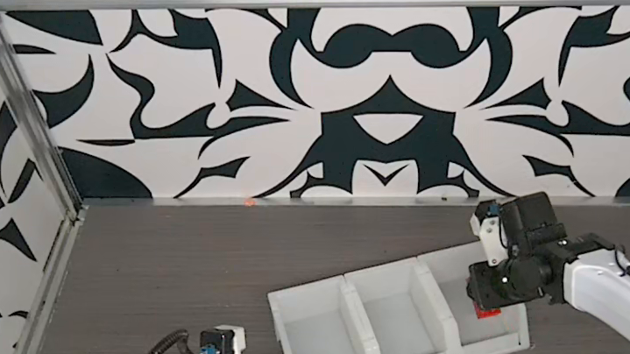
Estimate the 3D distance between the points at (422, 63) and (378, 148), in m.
0.177
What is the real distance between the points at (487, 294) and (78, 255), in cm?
75.2
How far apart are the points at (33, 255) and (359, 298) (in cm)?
59.0
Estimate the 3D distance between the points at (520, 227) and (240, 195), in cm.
62.9
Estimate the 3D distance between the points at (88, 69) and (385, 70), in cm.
47.9
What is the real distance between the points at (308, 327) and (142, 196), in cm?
46.0
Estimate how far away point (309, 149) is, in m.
1.200
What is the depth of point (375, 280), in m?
1.050
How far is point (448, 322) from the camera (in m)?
0.982
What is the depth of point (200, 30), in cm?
101.5
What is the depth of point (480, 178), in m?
1.264
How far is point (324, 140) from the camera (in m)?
1.173
